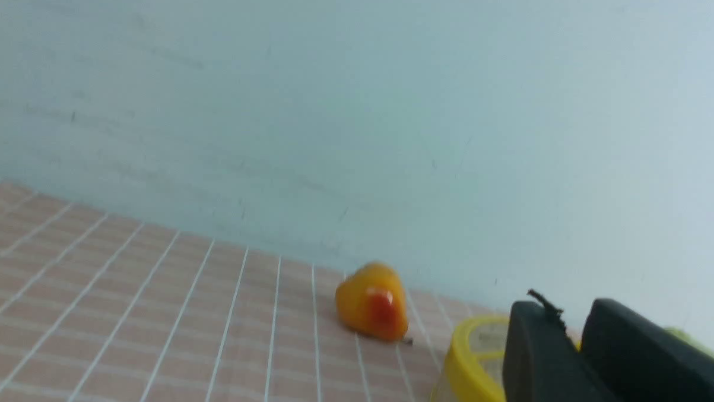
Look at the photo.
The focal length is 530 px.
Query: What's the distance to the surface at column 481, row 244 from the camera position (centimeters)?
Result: 72.6 cm
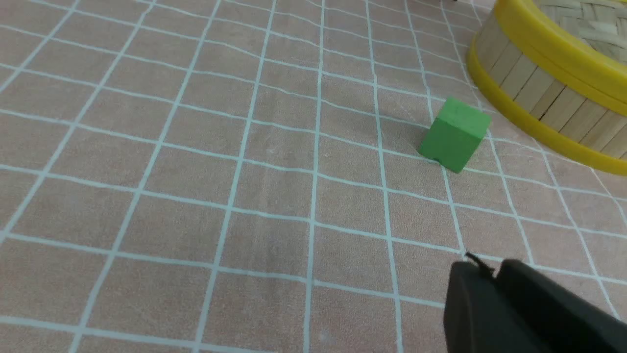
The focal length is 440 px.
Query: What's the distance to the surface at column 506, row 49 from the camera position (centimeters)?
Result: 38.6 cm
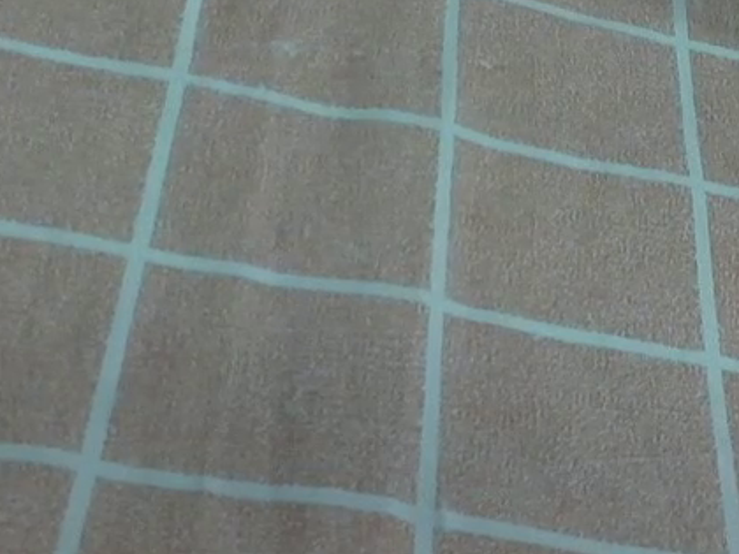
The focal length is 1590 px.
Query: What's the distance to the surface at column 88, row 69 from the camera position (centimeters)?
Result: 27.4 cm
